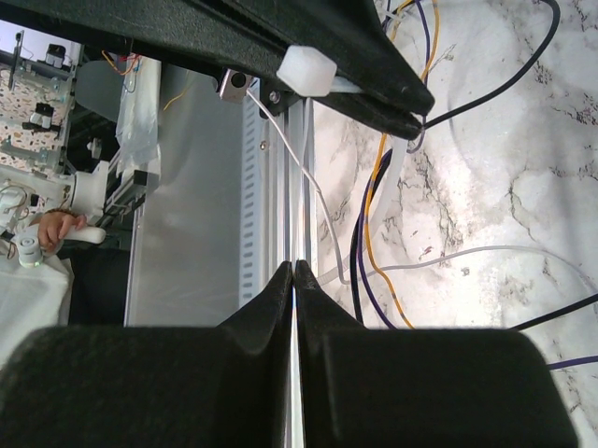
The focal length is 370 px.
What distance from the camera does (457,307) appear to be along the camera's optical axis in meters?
0.203

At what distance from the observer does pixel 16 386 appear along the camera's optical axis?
3.0 centimetres

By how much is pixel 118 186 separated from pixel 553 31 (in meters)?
0.826

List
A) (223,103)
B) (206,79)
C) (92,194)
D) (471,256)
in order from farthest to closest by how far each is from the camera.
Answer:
(92,194)
(206,79)
(223,103)
(471,256)

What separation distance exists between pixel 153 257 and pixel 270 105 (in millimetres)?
377

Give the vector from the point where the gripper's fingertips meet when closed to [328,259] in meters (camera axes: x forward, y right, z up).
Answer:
(0.141, 0.027, -0.009)

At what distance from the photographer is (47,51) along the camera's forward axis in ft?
8.638

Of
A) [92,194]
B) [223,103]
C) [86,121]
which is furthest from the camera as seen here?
[86,121]

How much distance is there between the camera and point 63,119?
2698 millimetres

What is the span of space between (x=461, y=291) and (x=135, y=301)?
0.615 meters

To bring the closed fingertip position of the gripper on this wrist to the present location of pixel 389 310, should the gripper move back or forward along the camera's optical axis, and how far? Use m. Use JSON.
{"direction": "forward", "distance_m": 0.089}

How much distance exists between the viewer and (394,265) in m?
0.240

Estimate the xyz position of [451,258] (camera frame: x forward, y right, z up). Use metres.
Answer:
(0.211, 0.087, -0.018)

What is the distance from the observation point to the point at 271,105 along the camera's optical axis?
37.6 centimetres

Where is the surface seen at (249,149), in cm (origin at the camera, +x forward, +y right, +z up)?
(41.7, -5.9, 8.6)

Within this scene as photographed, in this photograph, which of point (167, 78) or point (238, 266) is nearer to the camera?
point (238, 266)

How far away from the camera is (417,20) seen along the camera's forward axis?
255 mm

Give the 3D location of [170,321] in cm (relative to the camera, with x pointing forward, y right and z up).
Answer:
(53.2, -19.0, -13.9)

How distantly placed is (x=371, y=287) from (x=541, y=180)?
4.72 inches

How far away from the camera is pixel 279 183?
0.361m

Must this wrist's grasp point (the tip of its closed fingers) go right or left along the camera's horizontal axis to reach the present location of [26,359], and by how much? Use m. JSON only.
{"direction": "left", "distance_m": 0.018}

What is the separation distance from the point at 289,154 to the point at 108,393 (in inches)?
13.23

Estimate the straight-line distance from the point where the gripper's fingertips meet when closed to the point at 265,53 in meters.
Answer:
0.089

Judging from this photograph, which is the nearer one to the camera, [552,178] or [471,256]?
[552,178]

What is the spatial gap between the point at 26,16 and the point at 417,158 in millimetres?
205

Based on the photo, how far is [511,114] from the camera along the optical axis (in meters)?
0.196

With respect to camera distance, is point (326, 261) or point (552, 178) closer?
point (552, 178)
